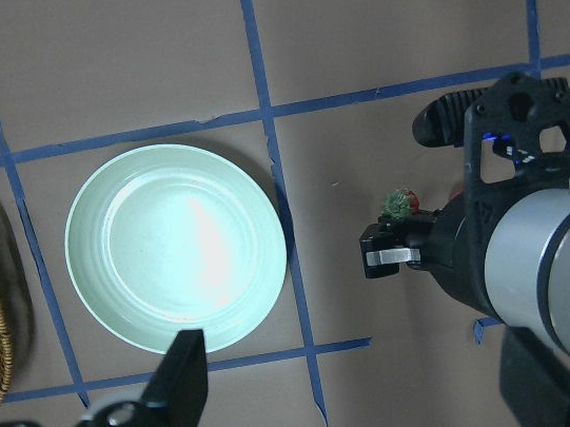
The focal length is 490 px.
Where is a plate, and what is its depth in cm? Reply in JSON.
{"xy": [175, 248], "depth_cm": 45.9}
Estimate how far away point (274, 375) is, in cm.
50.2
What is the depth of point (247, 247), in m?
0.46
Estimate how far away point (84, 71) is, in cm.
42.2
